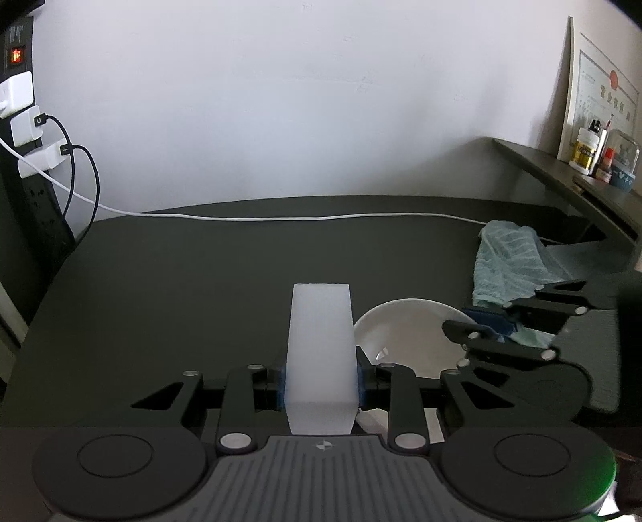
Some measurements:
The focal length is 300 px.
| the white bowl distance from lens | 22.4 cm |
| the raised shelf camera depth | 34.8 cm |
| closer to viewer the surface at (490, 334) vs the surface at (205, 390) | The surface at (205, 390) |
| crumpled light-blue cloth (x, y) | (505, 261) |
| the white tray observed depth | White tray not visible |
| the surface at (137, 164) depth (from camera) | 35.3 cm |
